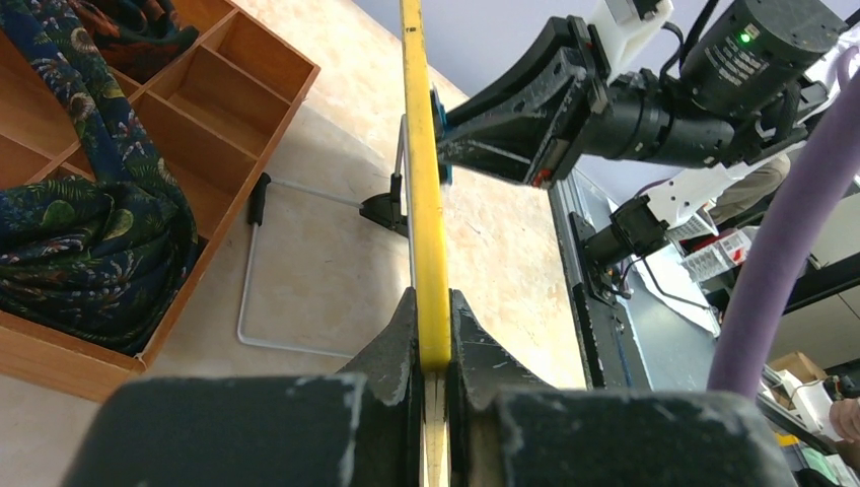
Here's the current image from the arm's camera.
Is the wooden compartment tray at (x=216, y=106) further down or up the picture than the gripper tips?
up

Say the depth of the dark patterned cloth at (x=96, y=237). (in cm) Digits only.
19.7

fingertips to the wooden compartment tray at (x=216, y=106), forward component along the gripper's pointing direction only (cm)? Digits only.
24.4

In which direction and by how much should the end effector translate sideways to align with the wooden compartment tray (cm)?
left 18.7

